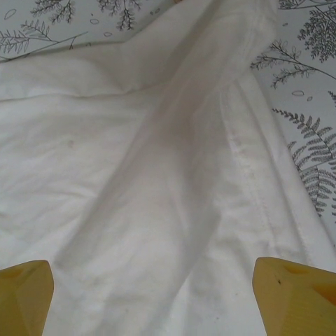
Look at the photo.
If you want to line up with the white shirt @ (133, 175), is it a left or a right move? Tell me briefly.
Confirmed: left.
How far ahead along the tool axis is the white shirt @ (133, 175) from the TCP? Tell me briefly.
Looks like 112 mm.
